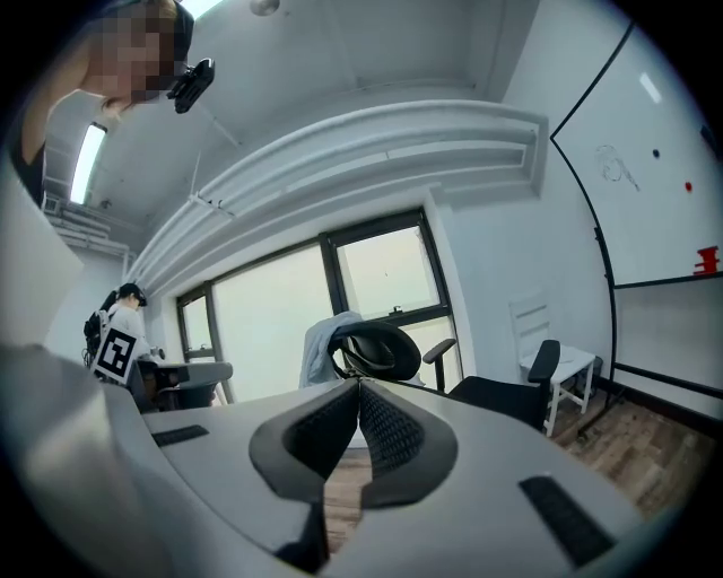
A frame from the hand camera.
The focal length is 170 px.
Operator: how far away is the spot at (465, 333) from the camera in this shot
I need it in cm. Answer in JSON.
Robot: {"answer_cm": 107.0}
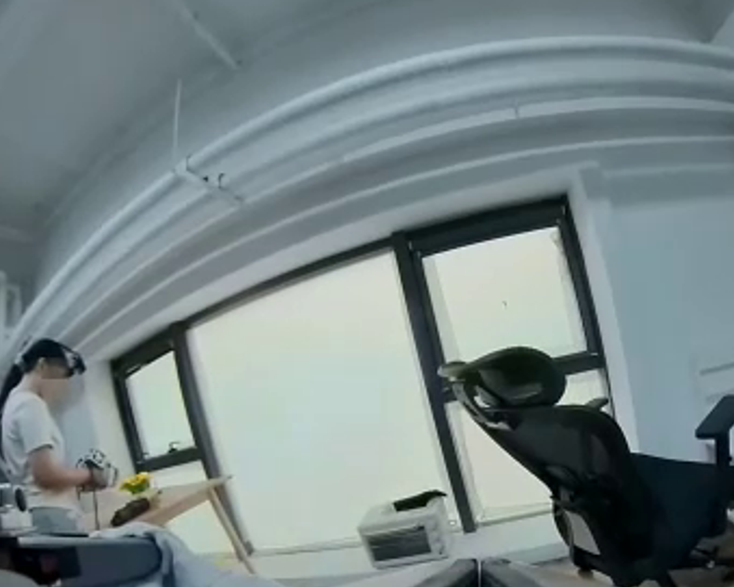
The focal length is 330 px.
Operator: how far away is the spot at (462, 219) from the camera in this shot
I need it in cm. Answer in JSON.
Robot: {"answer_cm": 176.1}
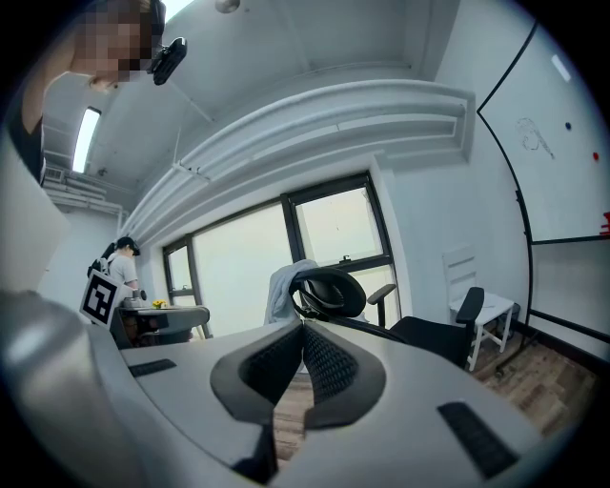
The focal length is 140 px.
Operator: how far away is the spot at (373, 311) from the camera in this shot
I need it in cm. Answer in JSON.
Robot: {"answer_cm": 130.8}
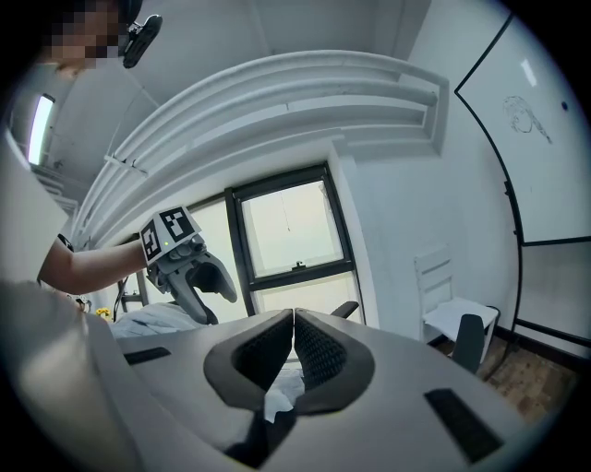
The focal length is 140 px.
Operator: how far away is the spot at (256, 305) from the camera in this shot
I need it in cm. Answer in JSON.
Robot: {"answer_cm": 110.4}
